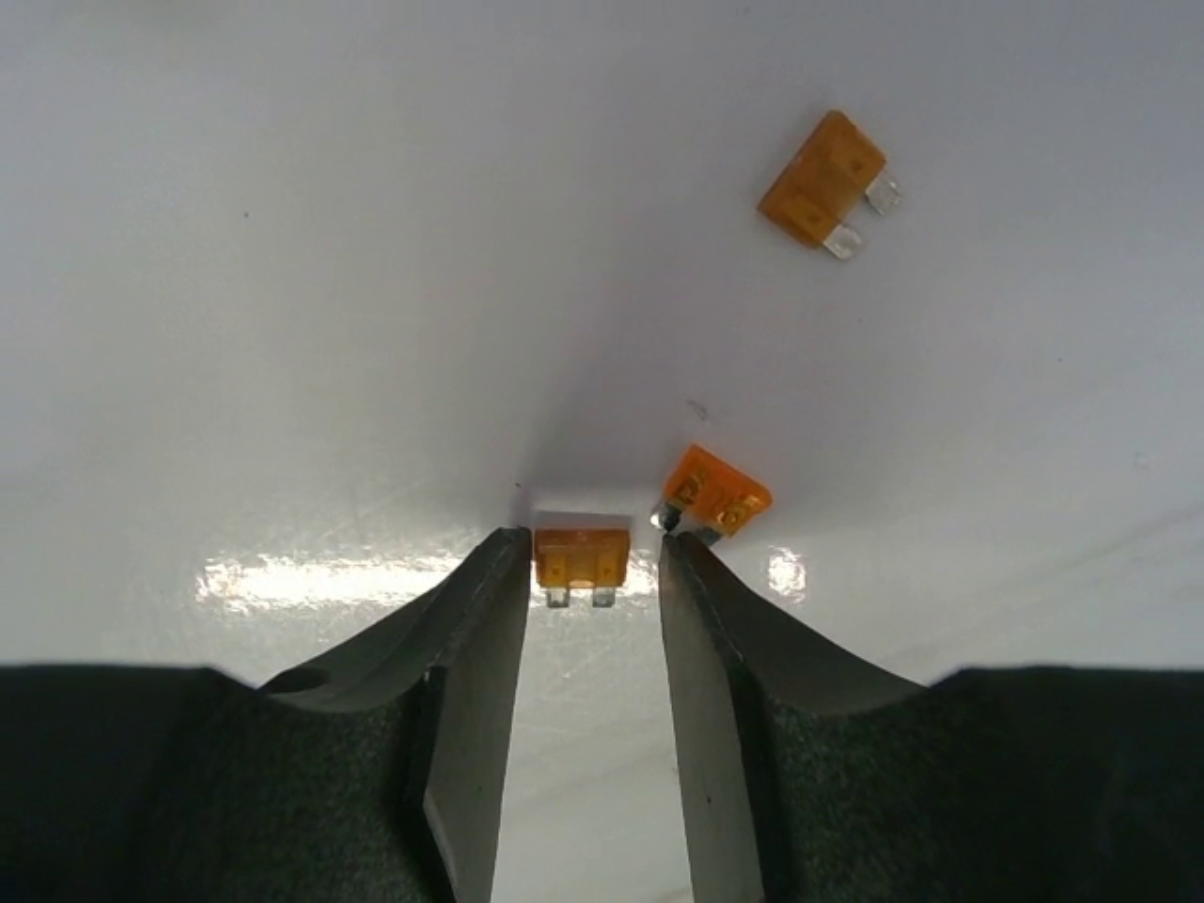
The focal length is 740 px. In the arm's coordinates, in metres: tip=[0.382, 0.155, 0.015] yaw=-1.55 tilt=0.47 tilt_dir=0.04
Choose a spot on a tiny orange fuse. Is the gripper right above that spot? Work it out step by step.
Tiny orange fuse: at (708, 499)
Where the gripper would land: (579, 545)
Error right in the image ~ 0.025 m
Error up in the image ~ 0.009 m
Image right, in the arm's axes = (cos(yaw), sin(yaw)) = (cos(-1.55), sin(-1.55)) = (0.021, -1.000)
Image up, in the arm's axes = (-sin(yaw), cos(yaw)) = (1.000, 0.021)
Move = error right * image right + error up * image up = 0.025 * (0.021, -1.000) + 0.009 * (1.000, 0.021) = (0.010, -0.025) m
Target = tip + move = (0.382, 0.155) + (0.010, -0.025) = (0.392, 0.130) m
Length of the move = sqrt(0.010**2 + (-0.025)**2) = 0.027 m
Lined up (within 0.02 m)? 0.027 >= 0.02, so no
